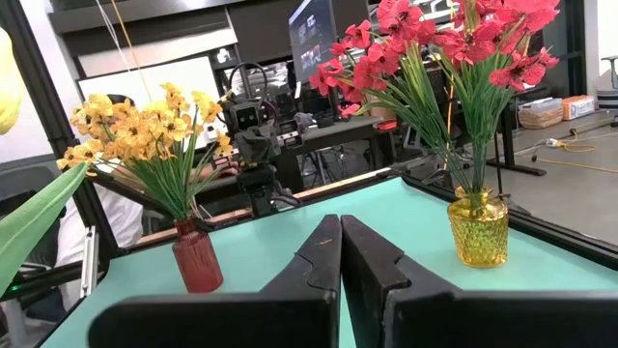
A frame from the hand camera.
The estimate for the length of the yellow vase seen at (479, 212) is 3.9 in.
